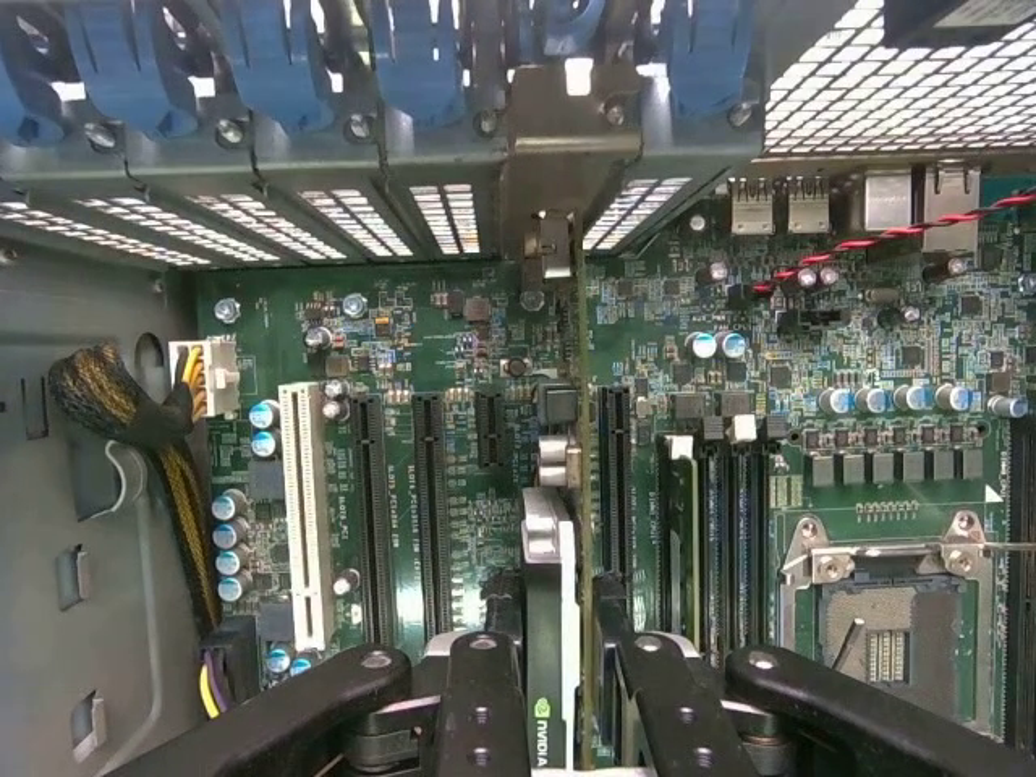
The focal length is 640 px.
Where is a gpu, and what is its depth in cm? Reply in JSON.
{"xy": [551, 649], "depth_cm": 13.6}
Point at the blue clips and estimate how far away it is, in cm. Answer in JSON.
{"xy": [413, 67], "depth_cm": 8.8}
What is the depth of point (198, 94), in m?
0.096
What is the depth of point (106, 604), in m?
0.166
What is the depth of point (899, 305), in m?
0.214
